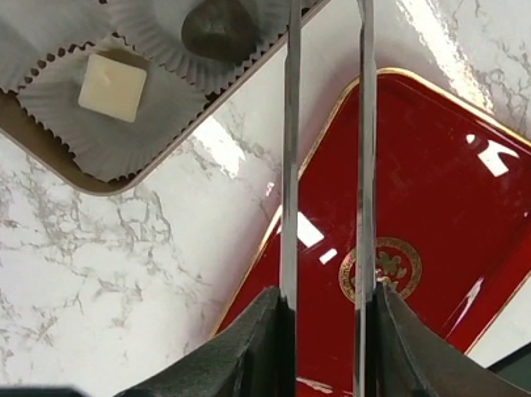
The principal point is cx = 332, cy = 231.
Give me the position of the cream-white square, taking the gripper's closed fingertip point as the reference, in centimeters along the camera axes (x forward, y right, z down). [10.0, -10.6, -9.0]
